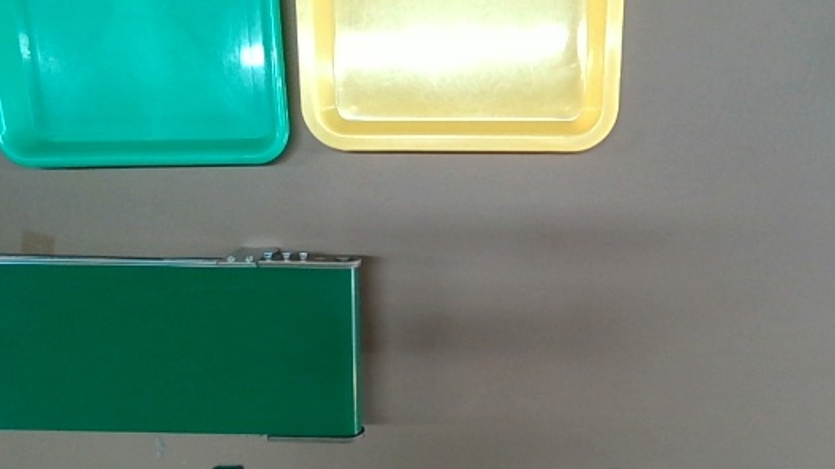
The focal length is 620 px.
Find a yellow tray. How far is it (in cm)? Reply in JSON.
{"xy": [460, 0], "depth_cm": 51.9}
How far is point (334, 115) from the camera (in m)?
0.535
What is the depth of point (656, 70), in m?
0.531
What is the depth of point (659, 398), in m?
0.597
